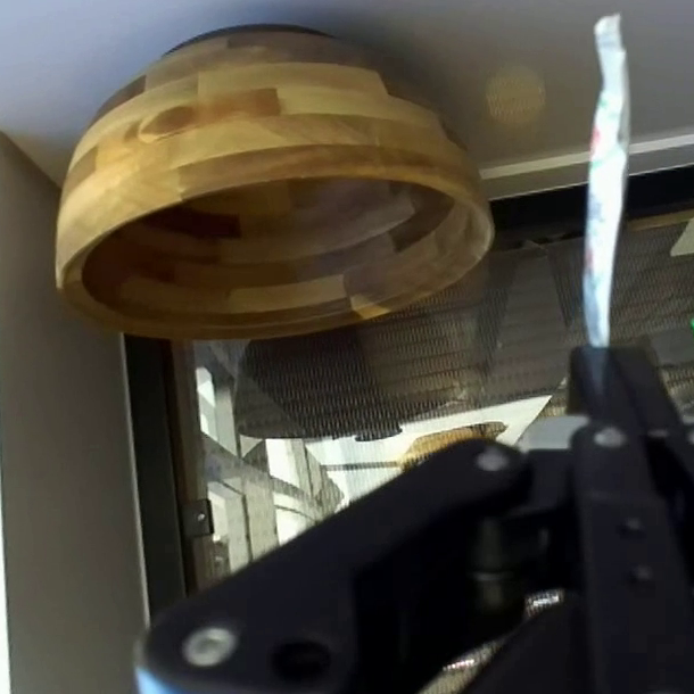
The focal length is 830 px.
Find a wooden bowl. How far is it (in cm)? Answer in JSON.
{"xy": [272, 212], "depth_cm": 67.1}
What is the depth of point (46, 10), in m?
0.501
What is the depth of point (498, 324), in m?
0.862
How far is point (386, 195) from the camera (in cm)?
66.6
